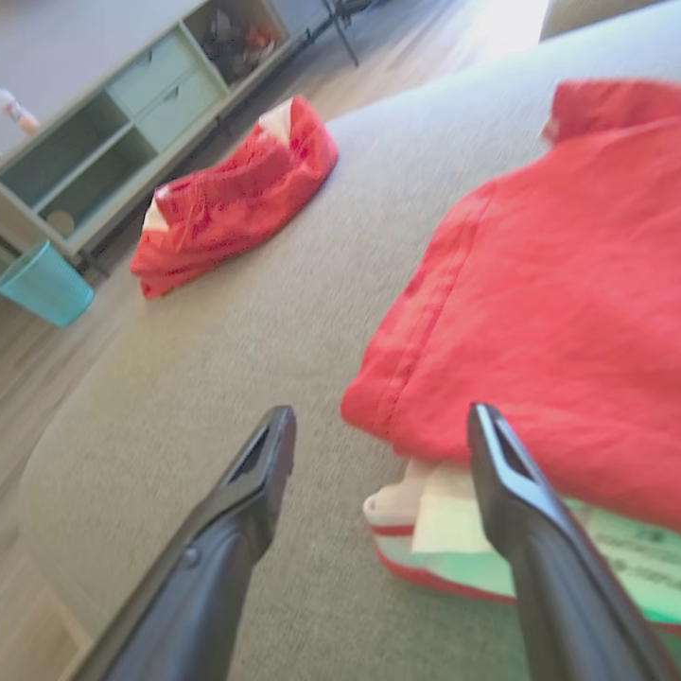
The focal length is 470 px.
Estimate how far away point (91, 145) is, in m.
1.91
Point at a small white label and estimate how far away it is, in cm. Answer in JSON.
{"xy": [668, 568], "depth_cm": 9.4}
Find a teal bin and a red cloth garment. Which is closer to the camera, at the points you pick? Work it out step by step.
Teal bin: pixel (42, 282), depth ≈ 166.3 cm
Red cloth garment: pixel (231, 204), depth ≈ 32.6 cm
Compare the depths: 32.6 < 166.3
Answer: red cloth garment
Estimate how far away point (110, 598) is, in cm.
23.7
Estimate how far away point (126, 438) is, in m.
0.29
